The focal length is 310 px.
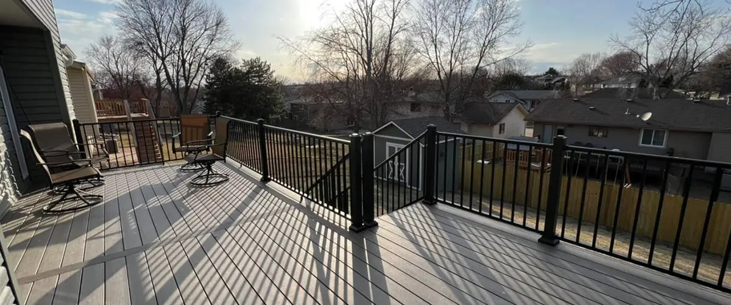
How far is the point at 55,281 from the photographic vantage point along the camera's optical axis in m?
2.03

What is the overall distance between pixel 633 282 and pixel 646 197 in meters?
7.87

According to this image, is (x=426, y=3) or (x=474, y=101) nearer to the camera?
(x=426, y=3)

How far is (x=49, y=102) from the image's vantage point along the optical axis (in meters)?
4.50

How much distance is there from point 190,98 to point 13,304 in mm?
26513

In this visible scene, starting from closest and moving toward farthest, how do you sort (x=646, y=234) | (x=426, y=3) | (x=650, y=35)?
1. (x=646, y=234)
2. (x=650, y=35)
3. (x=426, y=3)

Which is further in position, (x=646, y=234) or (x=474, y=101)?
(x=474, y=101)

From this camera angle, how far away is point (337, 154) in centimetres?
309

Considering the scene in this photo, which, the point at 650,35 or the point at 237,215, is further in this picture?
the point at 650,35

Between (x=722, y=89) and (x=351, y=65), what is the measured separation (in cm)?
3000

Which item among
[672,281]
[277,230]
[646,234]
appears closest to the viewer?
[672,281]

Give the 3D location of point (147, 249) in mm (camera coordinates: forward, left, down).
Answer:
(2453, 1745, 778)

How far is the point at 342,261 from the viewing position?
226 cm

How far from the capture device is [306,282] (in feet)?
6.56

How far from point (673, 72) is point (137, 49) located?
34.9 metres

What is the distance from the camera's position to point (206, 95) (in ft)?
69.5

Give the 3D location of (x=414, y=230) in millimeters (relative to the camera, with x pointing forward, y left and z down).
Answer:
(2762, -442, 701)

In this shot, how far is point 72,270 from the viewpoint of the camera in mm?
2162

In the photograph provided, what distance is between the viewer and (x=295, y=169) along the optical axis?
4504 mm

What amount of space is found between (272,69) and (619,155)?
22.5m

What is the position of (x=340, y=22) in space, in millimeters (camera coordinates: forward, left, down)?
(14641, 1209, -6219)

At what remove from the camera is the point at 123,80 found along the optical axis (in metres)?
25.0

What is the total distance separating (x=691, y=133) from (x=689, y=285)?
17.4m
